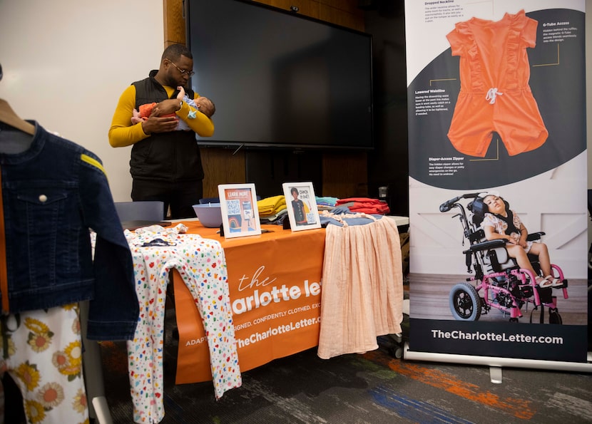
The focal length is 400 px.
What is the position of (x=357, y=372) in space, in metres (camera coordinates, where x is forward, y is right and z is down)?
(1.93, 0.30, 0.77)

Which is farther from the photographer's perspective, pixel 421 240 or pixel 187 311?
pixel 421 240

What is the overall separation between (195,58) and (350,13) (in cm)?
224

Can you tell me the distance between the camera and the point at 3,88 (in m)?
2.62

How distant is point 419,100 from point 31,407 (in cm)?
194

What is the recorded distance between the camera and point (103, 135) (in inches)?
119

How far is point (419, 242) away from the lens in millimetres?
2031

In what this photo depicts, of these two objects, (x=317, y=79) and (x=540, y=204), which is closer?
(x=540, y=204)

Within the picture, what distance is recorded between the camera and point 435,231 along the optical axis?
79.4 inches

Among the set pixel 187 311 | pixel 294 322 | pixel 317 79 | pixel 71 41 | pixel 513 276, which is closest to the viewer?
pixel 187 311

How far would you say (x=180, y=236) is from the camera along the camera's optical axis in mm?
1396

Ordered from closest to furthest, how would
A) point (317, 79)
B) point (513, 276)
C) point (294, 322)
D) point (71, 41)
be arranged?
point (294, 322), point (513, 276), point (71, 41), point (317, 79)

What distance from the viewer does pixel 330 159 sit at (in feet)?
14.1

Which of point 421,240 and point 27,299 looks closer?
point 27,299

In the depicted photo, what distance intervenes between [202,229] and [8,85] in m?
2.00

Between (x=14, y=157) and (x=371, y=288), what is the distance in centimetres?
141

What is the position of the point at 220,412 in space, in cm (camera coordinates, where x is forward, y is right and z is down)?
(160, -30, 80)

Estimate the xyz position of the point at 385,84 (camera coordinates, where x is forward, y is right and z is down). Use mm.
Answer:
(4250, 949, -1354)

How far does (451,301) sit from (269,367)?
96 cm

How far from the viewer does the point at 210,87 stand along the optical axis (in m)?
3.13

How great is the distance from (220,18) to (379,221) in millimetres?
2223

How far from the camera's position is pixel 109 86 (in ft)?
9.87

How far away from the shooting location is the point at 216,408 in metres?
1.63
